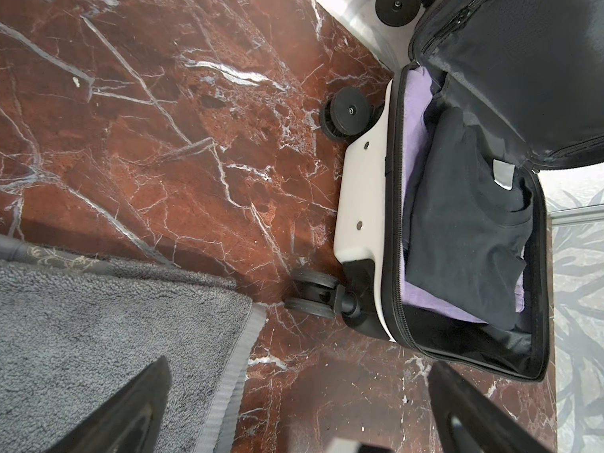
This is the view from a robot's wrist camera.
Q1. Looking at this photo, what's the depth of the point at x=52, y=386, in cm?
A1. 18.4 cm

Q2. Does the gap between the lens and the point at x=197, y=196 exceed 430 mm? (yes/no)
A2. No

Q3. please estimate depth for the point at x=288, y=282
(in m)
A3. 0.322 m

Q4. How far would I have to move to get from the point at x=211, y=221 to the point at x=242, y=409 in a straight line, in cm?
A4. 18.5 cm

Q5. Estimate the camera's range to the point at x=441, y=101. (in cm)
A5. 36.2 cm

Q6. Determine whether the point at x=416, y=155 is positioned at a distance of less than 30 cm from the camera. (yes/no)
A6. No

